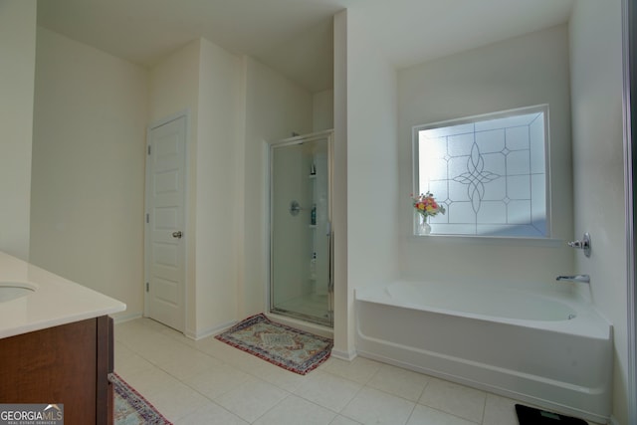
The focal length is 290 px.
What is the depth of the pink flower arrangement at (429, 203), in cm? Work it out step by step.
Edges: (413, 198), (445, 213)
Actual size ≈ 35.5 cm
Size in the image = sqrt((445 - 413)^2 + (213 - 198)^2) = 35 px
Depth = focal length * actual size / size in the image = 290 * 35.5 / 35 = 294.1 cm
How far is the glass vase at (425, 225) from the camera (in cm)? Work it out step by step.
Edges: (424, 216), (424, 235)
Actual size ≈ 19.9 cm
Size in the image = 235 - 216 = 19 px
Depth = focal length * actual size / size in the image = 290 * 19.9 / 19 = 303.7 cm
